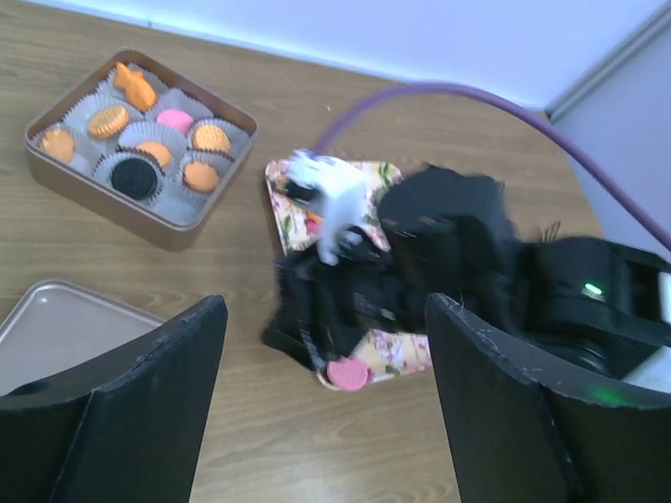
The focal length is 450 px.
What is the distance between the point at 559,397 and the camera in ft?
0.22

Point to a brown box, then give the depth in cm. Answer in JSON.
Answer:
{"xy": [98, 203], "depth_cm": 44.7}

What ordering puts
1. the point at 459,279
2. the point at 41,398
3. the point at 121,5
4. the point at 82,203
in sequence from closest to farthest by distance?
the point at 41,398 < the point at 459,279 < the point at 82,203 < the point at 121,5

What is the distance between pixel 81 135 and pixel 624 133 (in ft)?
3.09

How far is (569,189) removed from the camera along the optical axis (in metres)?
0.87

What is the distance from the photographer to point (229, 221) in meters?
0.53

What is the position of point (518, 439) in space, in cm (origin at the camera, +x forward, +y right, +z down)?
(8.0, 3.3, 3.4)

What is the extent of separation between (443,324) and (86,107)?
51.3 cm

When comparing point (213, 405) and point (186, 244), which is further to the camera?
point (186, 244)

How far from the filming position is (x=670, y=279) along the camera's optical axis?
251 millimetres

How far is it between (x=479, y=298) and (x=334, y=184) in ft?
0.41

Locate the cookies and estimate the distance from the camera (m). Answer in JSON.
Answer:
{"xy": [134, 176], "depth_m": 0.472}

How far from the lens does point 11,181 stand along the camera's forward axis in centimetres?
44.6

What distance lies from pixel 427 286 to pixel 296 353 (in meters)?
0.16

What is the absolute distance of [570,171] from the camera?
905 millimetres

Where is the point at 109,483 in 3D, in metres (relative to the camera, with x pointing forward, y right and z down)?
(0.074, -0.038, 0.039)

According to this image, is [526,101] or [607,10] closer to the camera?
[607,10]

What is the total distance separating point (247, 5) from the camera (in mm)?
625

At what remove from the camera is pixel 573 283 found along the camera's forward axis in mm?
254
